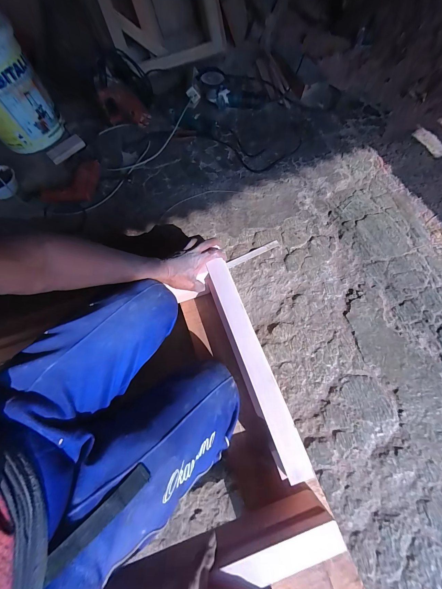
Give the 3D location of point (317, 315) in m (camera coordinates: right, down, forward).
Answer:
(0.272, 0.055, 0.707)

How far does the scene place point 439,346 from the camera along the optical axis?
0.660m

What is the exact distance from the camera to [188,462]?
40.2 cm

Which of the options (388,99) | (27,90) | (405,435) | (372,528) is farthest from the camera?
(388,99)

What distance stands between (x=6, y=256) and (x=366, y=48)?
5.412 feet

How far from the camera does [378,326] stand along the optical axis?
0.684 metres

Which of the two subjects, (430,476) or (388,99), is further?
(388,99)

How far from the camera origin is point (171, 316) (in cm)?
48.1

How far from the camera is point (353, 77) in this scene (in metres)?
1.056

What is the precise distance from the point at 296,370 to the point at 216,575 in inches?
15.69

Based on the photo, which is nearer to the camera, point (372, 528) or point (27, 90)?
point (372, 528)

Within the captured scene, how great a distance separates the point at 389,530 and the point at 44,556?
2.027ft

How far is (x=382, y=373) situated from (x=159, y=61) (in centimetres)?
146.1

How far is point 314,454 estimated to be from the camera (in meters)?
0.587

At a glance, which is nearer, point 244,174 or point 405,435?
point 405,435

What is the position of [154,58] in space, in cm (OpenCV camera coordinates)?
(-30.1, -106.0, 102.5)

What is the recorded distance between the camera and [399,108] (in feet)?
3.137

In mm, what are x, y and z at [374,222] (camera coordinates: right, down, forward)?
(492, -236, 788)

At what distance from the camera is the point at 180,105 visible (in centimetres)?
99.6

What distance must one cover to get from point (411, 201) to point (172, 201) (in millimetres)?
809

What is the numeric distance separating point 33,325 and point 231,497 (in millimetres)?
573

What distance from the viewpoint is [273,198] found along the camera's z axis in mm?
842

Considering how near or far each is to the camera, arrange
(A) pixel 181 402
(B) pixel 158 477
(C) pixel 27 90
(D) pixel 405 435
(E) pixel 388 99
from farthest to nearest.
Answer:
(E) pixel 388 99, (C) pixel 27 90, (D) pixel 405 435, (A) pixel 181 402, (B) pixel 158 477
